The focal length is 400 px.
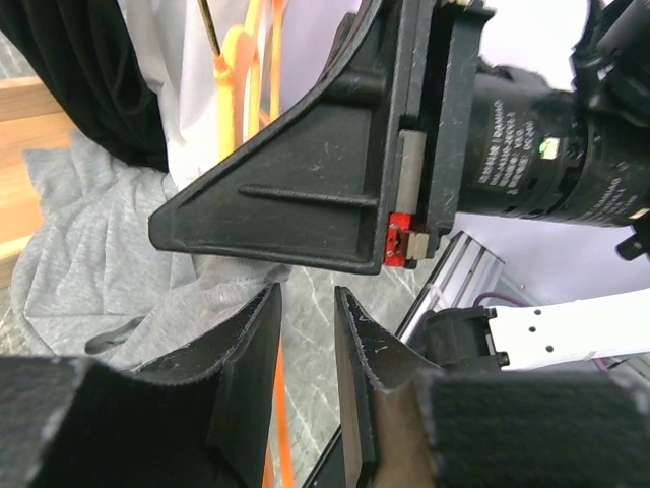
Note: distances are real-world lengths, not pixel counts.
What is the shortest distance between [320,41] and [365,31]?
568mm

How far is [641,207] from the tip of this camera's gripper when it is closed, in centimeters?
14.5

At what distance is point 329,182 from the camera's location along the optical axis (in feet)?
0.457

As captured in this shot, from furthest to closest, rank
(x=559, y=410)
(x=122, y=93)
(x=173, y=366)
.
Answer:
(x=122, y=93)
(x=173, y=366)
(x=559, y=410)

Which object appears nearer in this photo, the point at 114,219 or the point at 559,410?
the point at 559,410

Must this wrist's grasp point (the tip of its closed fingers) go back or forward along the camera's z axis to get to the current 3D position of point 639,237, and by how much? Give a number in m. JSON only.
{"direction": "forward", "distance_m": 0.035}

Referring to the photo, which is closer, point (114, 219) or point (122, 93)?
point (122, 93)

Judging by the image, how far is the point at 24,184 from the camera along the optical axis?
1.507 feet

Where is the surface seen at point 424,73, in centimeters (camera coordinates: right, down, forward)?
(3.2, -5.5, 12.5)

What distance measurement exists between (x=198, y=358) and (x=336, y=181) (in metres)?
0.081

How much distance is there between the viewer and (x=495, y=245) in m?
0.680

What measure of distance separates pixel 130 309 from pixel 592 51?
447 mm

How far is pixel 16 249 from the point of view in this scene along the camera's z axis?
1.228 ft

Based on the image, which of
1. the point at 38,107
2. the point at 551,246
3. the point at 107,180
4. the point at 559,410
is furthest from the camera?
the point at 551,246

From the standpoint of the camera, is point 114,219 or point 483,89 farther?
point 114,219

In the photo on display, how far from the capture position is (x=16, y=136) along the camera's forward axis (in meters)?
0.488

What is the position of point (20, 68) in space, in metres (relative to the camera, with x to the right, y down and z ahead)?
(-0.425, -0.250, 0.552)

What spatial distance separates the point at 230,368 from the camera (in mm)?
73

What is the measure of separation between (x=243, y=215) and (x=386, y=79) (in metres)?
0.065

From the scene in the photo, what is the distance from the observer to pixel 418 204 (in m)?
0.141

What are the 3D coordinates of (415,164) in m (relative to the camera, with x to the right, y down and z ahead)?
(0.032, -0.029, 0.139)

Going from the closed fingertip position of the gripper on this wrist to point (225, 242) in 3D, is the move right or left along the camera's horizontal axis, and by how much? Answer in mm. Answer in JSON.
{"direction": "left", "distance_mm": 28}

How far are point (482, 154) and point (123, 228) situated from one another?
383 millimetres

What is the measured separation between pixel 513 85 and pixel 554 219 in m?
0.062

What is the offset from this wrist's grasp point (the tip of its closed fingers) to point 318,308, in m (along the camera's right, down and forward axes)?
(-0.001, 0.063, 0.367)

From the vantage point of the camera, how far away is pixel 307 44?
25.37 inches

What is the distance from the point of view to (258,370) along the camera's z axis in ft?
0.329
